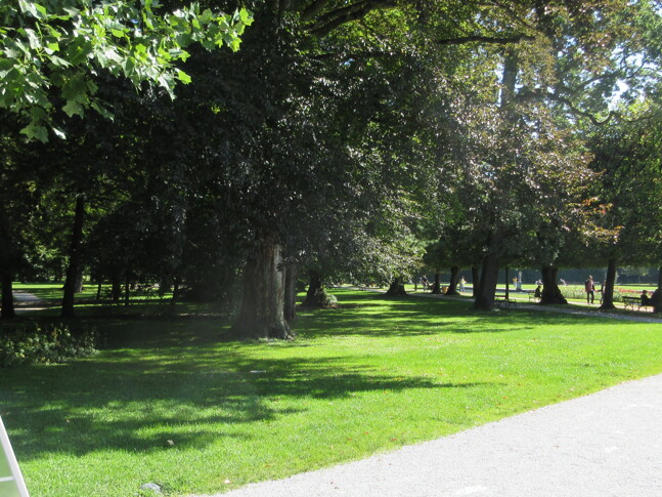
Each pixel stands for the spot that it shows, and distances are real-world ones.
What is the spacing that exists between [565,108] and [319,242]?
710 inches

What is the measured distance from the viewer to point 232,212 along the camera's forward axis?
11680mm

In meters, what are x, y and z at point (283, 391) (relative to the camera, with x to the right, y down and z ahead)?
(-0.65, 1.96, 9.68)

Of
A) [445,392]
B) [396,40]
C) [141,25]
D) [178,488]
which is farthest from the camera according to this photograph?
[396,40]

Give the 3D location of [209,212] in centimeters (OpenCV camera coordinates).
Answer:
(-210, -62, 1224)

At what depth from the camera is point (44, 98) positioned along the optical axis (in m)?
5.71

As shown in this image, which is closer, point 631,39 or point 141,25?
point 141,25

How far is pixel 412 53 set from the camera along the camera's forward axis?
527 inches

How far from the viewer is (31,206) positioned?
16665mm

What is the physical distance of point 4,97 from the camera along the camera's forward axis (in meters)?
5.57

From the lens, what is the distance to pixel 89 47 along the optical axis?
5.73 meters

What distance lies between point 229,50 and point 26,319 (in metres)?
15.8

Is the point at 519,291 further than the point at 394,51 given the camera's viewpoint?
Yes

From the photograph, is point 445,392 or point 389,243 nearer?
point 445,392

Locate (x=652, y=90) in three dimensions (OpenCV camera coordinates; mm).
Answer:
(11546, -5665, 26957)

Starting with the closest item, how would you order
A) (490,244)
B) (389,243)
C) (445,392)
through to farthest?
(445,392) → (389,243) → (490,244)

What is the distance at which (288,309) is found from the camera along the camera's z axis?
22.7 metres

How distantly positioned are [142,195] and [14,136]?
3507 mm

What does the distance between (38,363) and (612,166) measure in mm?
26470

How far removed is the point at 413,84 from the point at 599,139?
2211 centimetres

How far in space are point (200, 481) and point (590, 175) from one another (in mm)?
16752

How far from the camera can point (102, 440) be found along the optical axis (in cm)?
676

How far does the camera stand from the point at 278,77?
1178 cm
